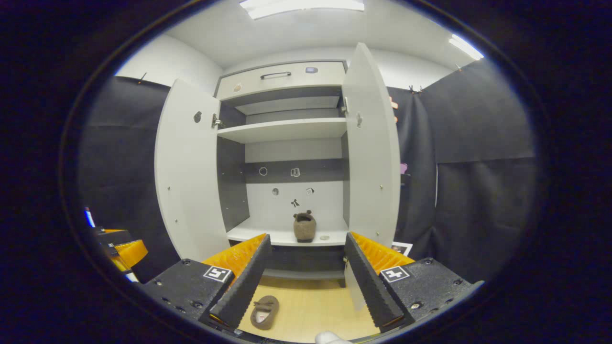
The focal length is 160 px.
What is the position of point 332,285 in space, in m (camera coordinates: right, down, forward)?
(0.123, 0.578, 0.525)

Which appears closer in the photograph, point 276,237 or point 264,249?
point 264,249

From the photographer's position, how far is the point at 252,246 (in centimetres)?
11.5

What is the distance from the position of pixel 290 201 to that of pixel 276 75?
658mm

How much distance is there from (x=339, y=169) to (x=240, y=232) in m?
0.562

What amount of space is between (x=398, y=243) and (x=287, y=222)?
0.648m

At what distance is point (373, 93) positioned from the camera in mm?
223

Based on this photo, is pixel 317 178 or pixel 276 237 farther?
pixel 317 178

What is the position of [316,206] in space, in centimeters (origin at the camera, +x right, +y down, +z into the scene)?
(5.4, 17.4, 75.6)

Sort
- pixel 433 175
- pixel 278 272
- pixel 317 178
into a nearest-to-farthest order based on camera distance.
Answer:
pixel 278 272 < pixel 317 178 < pixel 433 175

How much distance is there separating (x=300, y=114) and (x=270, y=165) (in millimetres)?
337

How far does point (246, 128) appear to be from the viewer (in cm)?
47.0

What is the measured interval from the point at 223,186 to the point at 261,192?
258 mm

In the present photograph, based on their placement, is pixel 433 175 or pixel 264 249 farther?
pixel 433 175

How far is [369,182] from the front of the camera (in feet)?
0.977

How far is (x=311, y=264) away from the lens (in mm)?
570

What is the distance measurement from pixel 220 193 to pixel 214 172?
0.314ft

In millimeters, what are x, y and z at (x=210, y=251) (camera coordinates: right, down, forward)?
(-312, 280, 369)

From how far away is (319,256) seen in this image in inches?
25.08

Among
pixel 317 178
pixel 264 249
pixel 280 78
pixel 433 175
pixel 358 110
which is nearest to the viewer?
pixel 264 249

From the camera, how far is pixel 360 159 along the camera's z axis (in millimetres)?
358

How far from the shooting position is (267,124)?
1.539 feet

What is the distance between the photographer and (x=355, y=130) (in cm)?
37.4
